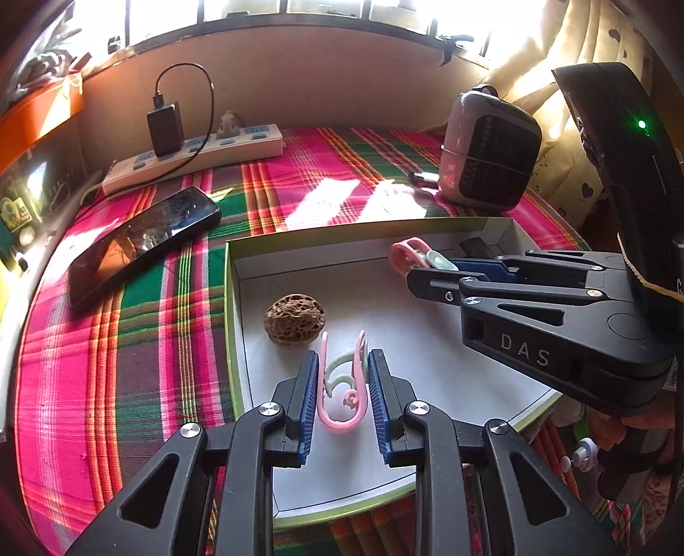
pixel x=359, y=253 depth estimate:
18.1 cm
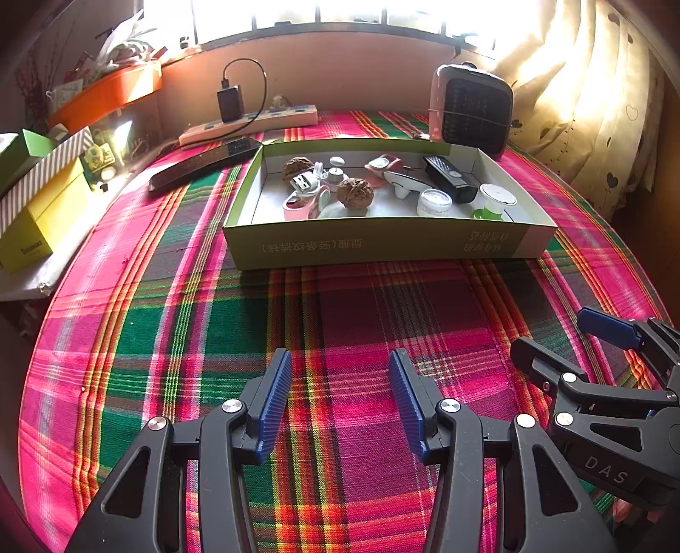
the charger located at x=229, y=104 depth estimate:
34.1 cm
